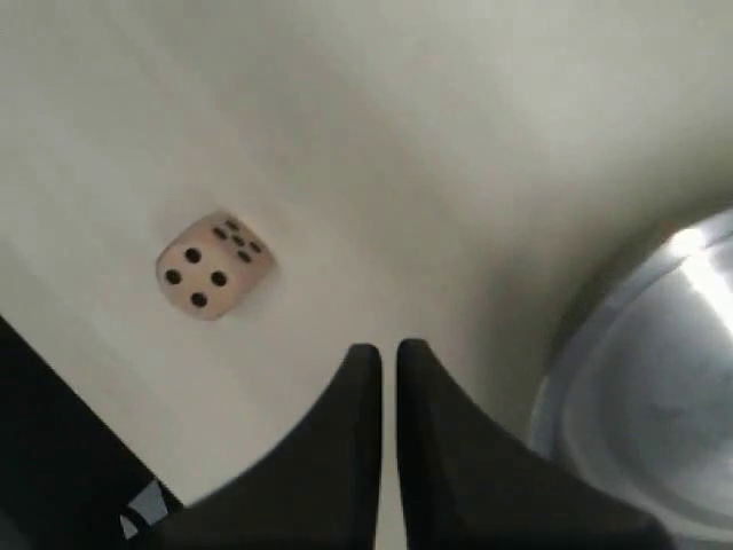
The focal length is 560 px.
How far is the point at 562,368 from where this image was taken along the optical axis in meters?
0.163

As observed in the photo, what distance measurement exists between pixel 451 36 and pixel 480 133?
1.29 inches

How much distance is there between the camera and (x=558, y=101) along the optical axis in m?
0.185

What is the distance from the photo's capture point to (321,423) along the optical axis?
0.083m

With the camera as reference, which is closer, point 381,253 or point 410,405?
point 410,405

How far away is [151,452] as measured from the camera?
261mm

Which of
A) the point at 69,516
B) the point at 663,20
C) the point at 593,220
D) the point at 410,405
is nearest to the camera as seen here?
the point at 410,405

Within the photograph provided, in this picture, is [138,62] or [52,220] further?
[52,220]

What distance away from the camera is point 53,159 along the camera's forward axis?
0.221 metres

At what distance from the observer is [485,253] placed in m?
0.205

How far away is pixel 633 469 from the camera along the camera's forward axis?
0.215 metres

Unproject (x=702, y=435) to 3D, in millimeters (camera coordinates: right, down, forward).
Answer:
(124, 67, 209)

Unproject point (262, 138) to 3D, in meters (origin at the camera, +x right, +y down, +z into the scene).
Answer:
(-0.037, -0.042, 0.205)

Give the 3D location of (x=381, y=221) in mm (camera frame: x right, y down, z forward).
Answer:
(6, -11, 207)

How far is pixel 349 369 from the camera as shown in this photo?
4.01 inches

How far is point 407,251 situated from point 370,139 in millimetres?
43

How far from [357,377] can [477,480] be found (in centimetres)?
3.6

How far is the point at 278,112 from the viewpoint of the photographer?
0.660 feet

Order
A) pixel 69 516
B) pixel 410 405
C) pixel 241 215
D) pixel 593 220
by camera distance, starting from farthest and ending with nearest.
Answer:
pixel 69 516, pixel 241 215, pixel 593 220, pixel 410 405

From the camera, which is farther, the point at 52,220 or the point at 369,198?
the point at 52,220

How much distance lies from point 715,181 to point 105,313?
0.770 feet

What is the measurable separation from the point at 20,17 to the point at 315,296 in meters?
0.147

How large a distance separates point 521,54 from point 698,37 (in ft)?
0.171
